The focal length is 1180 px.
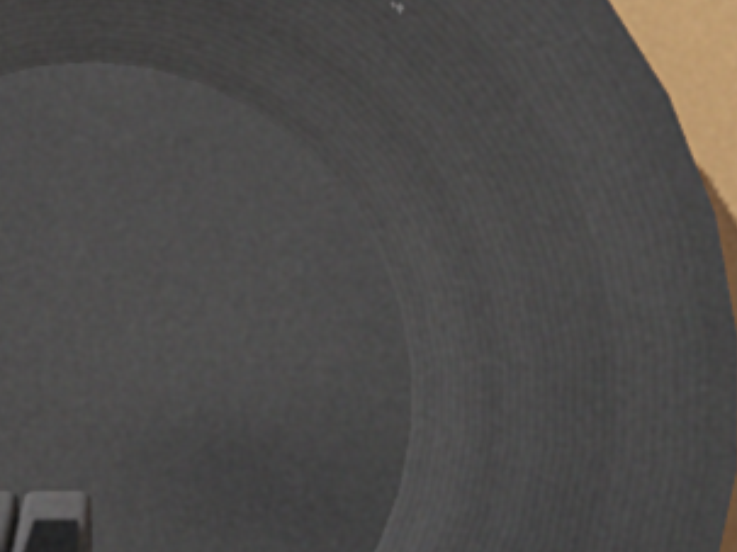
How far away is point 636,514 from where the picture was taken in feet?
0.520

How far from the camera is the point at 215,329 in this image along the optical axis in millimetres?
175

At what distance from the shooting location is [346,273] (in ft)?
0.571

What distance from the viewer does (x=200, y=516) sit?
0.174 meters

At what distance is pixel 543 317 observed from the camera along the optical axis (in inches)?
6.48

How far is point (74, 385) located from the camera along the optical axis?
0.577 feet

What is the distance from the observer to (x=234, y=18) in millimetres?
172

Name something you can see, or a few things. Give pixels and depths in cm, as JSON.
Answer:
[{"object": "plate", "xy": [166, 295], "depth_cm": 17.5}]
